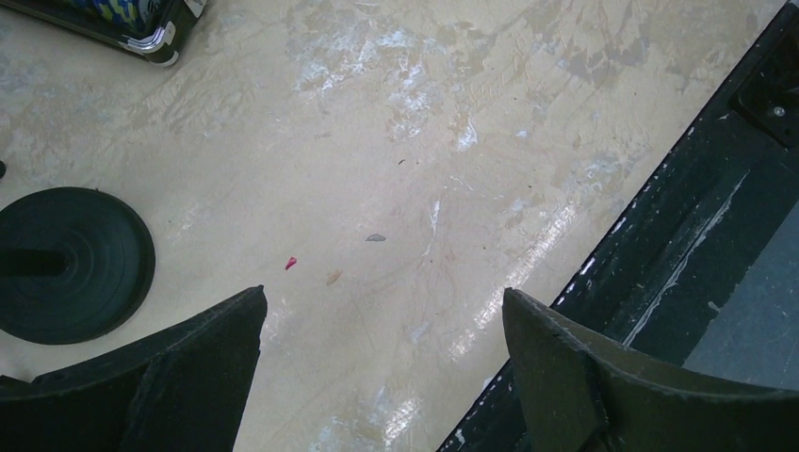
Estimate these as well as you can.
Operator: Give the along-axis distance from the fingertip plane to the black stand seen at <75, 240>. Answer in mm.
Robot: 98
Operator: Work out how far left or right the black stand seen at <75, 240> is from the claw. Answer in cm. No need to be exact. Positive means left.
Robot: 22
